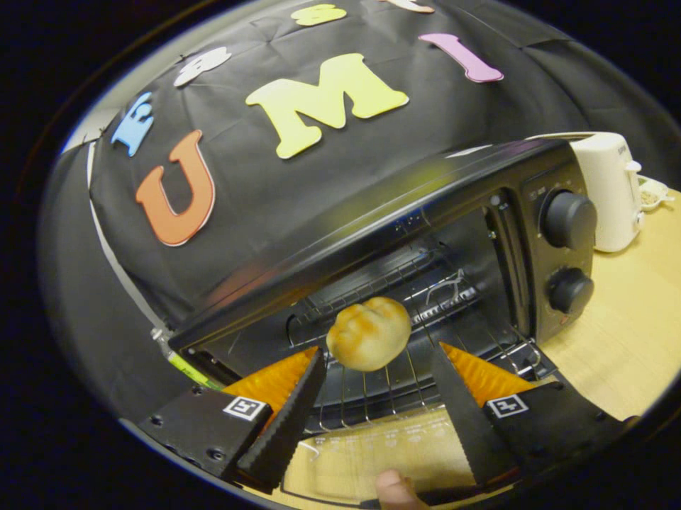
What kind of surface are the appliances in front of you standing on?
A light wooden tabletop
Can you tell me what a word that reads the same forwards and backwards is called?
A word that reads the same in both directions is called a palindrome.
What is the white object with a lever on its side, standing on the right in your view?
A toaster
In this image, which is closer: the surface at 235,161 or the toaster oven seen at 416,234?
The toaster oven seen at 416,234.
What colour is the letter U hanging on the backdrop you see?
The letter U is orange-red.
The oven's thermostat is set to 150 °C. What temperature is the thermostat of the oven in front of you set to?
150 °C
